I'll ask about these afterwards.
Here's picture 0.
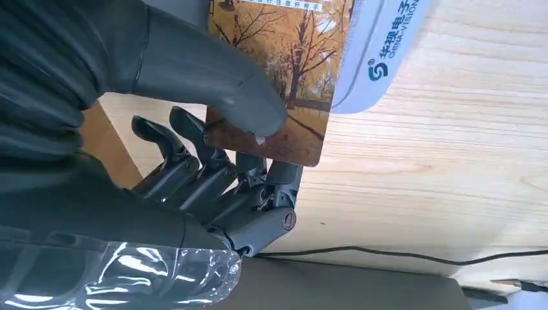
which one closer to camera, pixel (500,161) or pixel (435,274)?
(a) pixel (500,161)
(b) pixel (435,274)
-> (a)
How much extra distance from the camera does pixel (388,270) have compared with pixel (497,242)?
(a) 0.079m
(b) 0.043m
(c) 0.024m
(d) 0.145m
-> (a)
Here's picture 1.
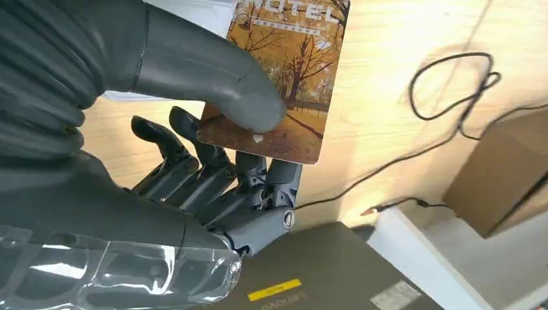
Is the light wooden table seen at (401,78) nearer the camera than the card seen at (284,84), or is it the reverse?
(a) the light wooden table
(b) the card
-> (b)
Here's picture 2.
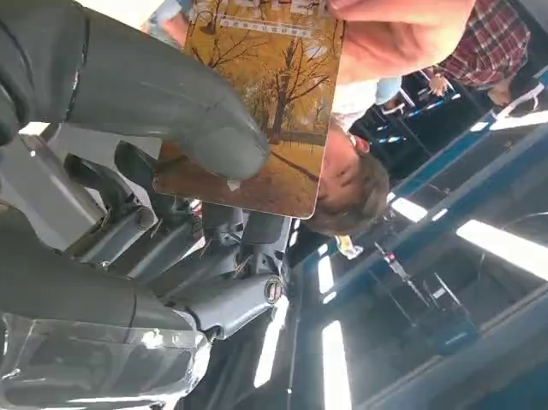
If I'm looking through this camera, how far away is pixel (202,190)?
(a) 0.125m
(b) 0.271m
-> (a)
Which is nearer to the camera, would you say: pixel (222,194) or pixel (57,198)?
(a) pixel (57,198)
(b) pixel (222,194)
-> (b)
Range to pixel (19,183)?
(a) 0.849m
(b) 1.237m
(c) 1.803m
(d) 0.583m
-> (b)
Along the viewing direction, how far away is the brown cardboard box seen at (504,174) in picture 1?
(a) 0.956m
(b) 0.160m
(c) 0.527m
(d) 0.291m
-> (c)
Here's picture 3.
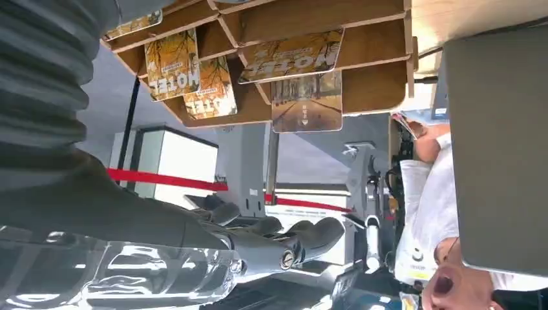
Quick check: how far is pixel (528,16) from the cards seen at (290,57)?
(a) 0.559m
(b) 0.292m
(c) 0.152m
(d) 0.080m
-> (b)
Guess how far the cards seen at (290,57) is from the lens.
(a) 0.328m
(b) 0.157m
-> (b)
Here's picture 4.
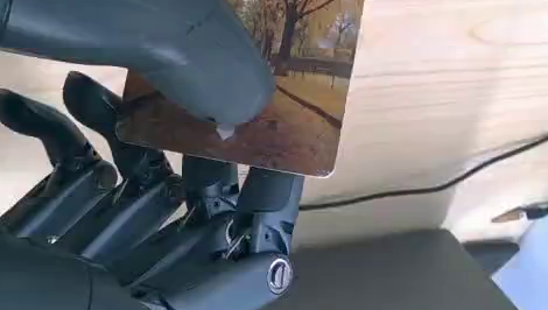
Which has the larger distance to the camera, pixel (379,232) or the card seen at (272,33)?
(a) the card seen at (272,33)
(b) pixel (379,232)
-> (b)
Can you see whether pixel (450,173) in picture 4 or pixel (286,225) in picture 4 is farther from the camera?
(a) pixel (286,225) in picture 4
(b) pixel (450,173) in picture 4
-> (b)
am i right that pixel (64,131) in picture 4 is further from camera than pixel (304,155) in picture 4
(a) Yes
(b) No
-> (a)
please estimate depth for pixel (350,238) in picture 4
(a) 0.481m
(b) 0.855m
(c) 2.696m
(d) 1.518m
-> (a)
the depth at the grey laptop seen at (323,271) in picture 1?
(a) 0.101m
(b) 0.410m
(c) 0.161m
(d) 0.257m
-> (b)
